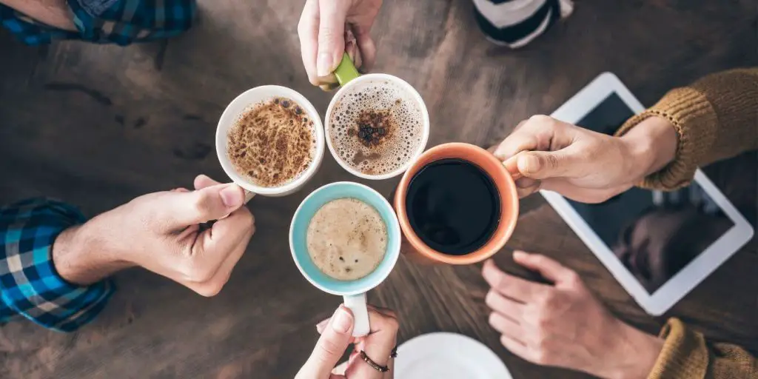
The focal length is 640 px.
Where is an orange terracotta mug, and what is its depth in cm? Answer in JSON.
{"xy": [497, 179], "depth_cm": 49.9}
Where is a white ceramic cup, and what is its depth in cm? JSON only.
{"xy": [246, 105], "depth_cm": 52.8}
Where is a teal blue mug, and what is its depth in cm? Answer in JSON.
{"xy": [329, 282], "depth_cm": 51.9}
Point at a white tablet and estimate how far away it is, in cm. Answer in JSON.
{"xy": [650, 218], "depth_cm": 66.3}
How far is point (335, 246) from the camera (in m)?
0.54
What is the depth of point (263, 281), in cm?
65.3
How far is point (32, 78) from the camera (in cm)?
66.5
